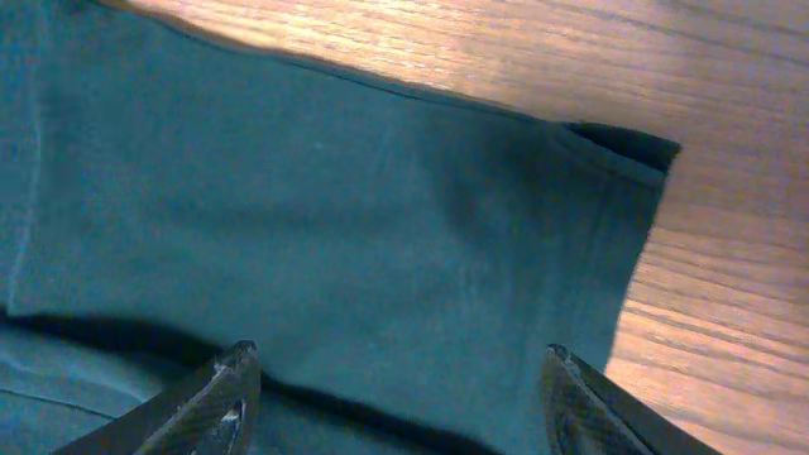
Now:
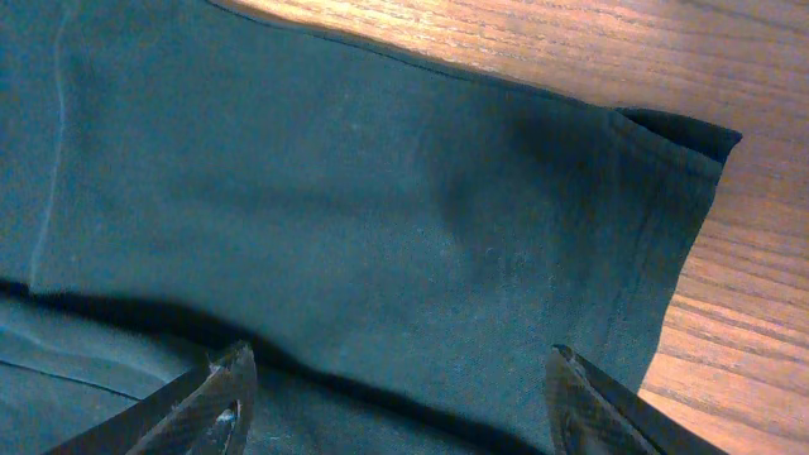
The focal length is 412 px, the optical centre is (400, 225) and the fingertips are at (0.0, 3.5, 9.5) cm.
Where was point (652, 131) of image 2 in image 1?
[597, 144]
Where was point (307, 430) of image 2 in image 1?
[272, 443]
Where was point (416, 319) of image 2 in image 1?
[382, 331]
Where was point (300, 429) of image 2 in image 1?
[265, 442]
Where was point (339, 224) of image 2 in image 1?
[305, 242]
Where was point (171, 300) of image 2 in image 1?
[147, 319]
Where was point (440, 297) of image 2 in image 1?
[404, 310]
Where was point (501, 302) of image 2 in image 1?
[462, 313]
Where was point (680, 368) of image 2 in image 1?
[635, 371]
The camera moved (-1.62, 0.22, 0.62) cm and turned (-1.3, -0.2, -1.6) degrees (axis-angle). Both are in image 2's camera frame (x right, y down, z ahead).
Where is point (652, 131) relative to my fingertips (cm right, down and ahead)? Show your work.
Same point in image 1: (597, 144)
Lens distortion: small
Corrected for the turn = (597, 144) rotated by (1.3, 0.2, 1.6) degrees = (602, 140)
Disparity in x = 602 - 652 = -50 px
Pixels from centre = 602 - 400 = 202 px
Depth = (focal length × move right - pixels from centre × move ahead) / disparity = (412 × (-1.62) - 202 × 0.62) / (-50) = (-667.44 - 125.24) / (-50) = -792.68 / (-50) = 15.9 cm
Right of the camera = (x - centre x) × depth / focal length = (652 - 400) × 15.9 / 412 = 9.7 cm
Down from the camera = (y - centre y) × depth / focal length = (131 - 225) × 15.9 / 412 = -3.6 cm
Offset = (right, down, depth) - fingertips = (9.7, -3.6, 15.9) - (0.0, 3.5, 9.5) = (9.7, -7.1, 6.4) cm
Between the fingers? no
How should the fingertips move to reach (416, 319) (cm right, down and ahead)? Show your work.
Same point in image 1: (382, 331)
Lens distortion: small
Corrected for the turn = (382, 331) rotated by (1.3, 0.2, 1.6) degrees = (381, 321)
Disparity in x = 381 - 416 = -35 px
Pixels from centre = 381 - 400 = -19 px
Depth = (focal length × move right - pixels from centre × move ahead) / disparity = (412 × (-1.62) - (-19) × 0.62) / (-35) = (-667.44 - (-11.78)) / (-35) = -655.66 / (-35) = 18.7 cm
Right of the camera = (x - centre x) × depth / focal length = (416 - 400) × 18.7 / 412 = 0.7 cm
Down from the camera = (y - centre y) × depth / focal length = (319 - 225) × 18.7 / 412 = 4.3 cm
Offset = (right, down, depth) - fingertips = (0.7, 4.3, 18.7) - (0.0, 3.5, 9.5) = (0.7, 0.8, 9.2) cm
Between the fingers? no
